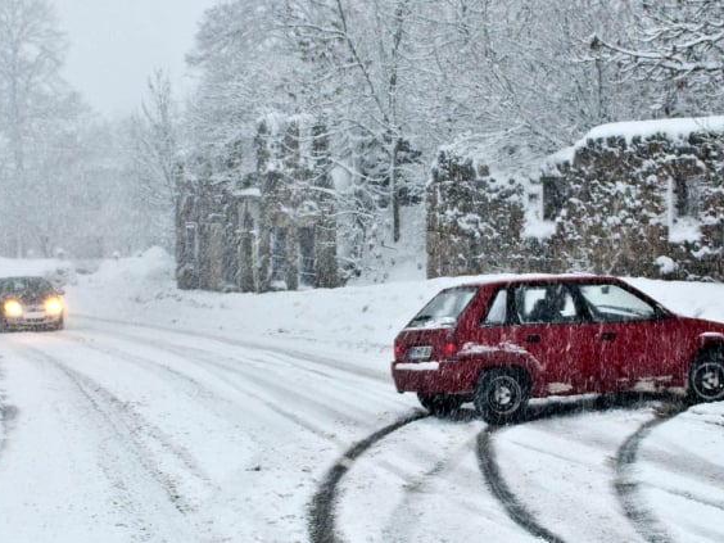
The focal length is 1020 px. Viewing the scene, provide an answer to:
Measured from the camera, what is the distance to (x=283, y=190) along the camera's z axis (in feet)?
104

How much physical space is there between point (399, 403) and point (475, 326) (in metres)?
1.89

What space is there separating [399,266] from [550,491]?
903 inches

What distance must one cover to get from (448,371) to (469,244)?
48.4 ft

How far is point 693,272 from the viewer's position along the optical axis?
703 inches

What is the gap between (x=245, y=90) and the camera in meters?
34.4

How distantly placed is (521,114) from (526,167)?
1832mm

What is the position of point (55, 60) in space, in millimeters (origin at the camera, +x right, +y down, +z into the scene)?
(-18399, -12683, 62542)

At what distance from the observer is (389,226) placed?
3134cm

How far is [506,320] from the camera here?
1015 centimetres

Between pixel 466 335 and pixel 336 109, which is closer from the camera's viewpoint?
pixel 466 335

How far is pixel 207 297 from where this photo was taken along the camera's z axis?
105ft

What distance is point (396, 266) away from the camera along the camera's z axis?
2997 cm

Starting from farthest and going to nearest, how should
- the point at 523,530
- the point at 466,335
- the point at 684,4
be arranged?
the point at 684,4, the point at 466,335, the point at 523,530

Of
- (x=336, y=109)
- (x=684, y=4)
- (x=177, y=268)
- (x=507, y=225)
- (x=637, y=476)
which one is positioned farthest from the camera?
(x=177, y=268)

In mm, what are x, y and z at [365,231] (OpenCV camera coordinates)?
(106, -1182, 30362)

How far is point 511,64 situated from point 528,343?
1780 cm

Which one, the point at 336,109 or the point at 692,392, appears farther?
the point at 336,109

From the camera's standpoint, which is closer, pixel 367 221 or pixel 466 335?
pixel 466 335

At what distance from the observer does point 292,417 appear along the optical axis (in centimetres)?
1062

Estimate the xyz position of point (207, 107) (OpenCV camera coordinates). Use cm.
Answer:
(-588, -627, 3932)

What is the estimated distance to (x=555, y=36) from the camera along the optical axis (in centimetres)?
2546

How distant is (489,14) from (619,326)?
62.2 ft
